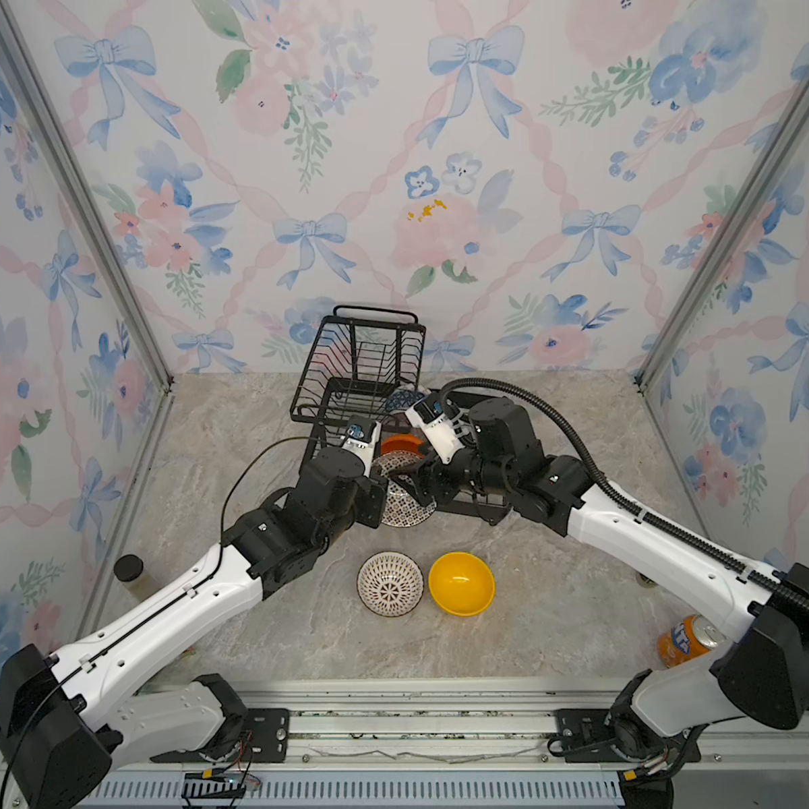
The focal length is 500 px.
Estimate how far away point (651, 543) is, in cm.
49.2
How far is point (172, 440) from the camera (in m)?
1.112
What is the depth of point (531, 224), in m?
0.979
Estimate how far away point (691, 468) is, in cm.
110.1
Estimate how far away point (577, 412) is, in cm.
117.1
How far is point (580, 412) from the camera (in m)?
1.167
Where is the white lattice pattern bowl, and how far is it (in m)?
(392, 580), 0.897 m
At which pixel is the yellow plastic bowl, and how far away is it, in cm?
(461, 584), 86.7 cm
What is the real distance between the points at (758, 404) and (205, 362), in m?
1.161
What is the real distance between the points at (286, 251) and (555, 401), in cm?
70.1
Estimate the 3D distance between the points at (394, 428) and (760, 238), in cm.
75.3
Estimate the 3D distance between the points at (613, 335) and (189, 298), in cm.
96.9
